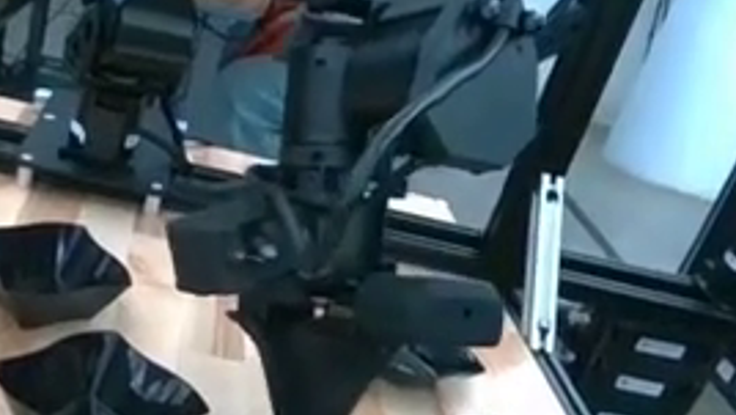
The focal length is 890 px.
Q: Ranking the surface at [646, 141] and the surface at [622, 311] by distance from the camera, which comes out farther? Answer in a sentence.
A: Of the pair the surface at [646, 141] and the surface at [622, 311], the one farther out is the surface at [646, 141].
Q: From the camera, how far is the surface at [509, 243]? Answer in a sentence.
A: Relative to the camera, the surface at [509, 243] sits at a depth of 81.3 cm.
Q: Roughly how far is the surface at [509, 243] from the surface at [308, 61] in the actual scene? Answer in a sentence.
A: As the crow flies, the surface at [509, 243] to the surface at [308, 61] is 46.8 cm.
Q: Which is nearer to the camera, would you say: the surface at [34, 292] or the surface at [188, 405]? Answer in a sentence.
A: Between the surface at [34, 292] and the surface at [188, 405], the one more in the foreground is the surface at [188, 405].
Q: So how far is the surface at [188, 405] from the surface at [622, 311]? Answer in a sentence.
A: A string stretched from the surface at [188, 405] to the surface at [622, 311] would measure 51.1 cm.
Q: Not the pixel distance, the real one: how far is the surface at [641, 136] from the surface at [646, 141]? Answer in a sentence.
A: Measured point to point, the surface at [641, 136] and the surface at [646, 141] are 4.0 cm apart.
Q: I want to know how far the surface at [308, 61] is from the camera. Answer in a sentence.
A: The camera is separated from the surface at [308, 61] by 37.8 cm.
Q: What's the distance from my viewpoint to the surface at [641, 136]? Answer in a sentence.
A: Looking through the camera, the surface at [641, 136] is about 398.4 cm away.
